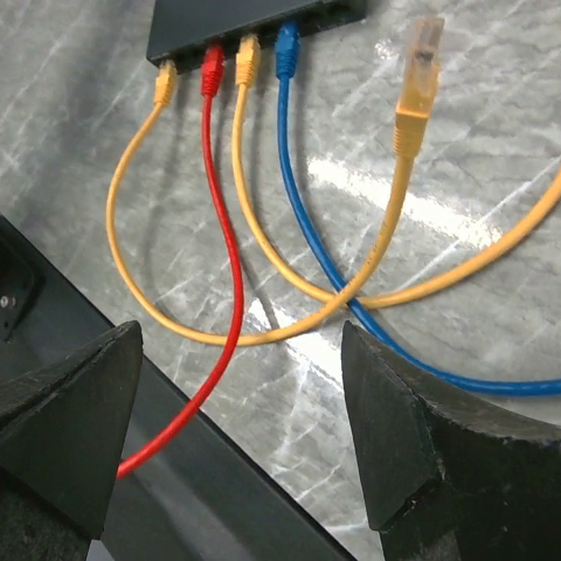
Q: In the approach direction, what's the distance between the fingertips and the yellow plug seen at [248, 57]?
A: 8.3 inches
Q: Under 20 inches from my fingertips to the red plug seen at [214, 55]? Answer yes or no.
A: yes
